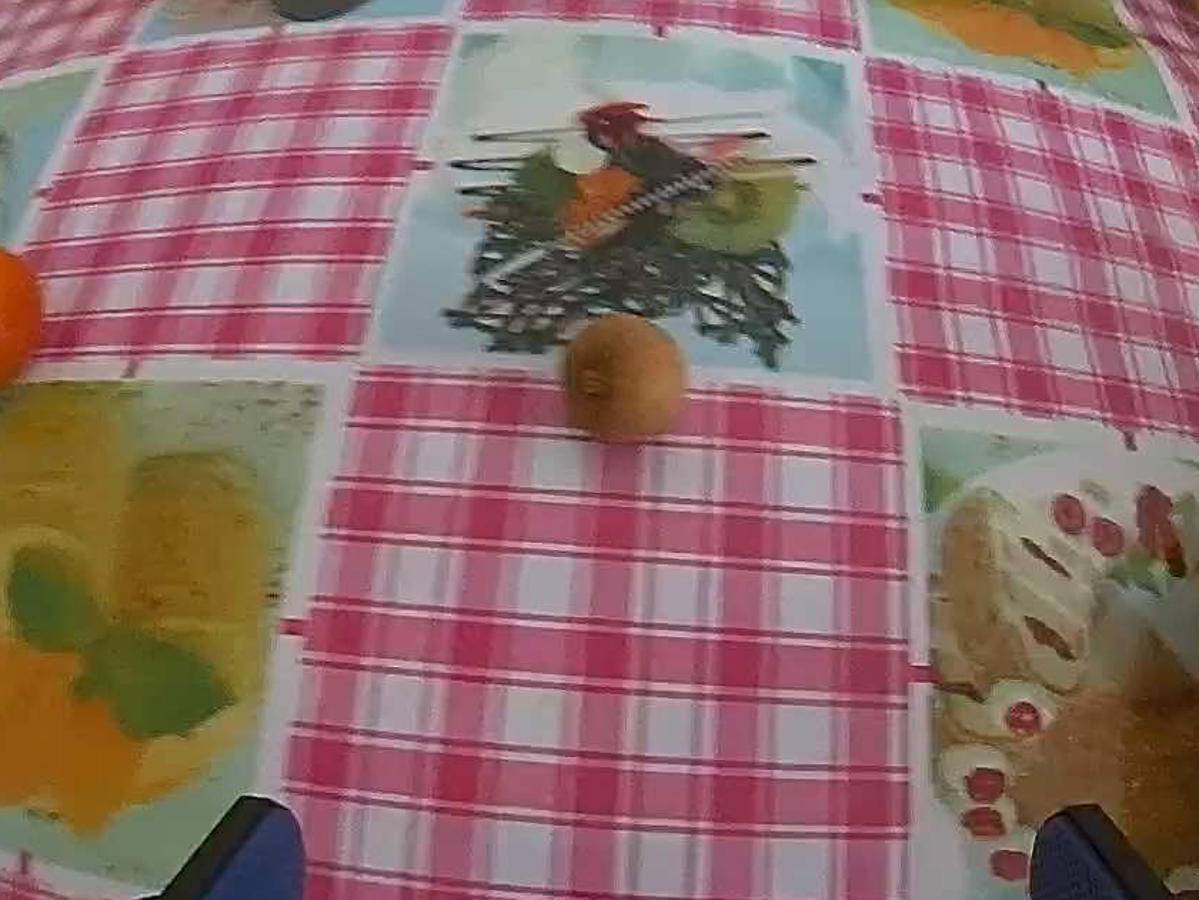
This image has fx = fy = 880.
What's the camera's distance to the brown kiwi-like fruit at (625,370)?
About 16.2 centimeters
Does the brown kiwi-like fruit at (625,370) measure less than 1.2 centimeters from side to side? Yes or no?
No
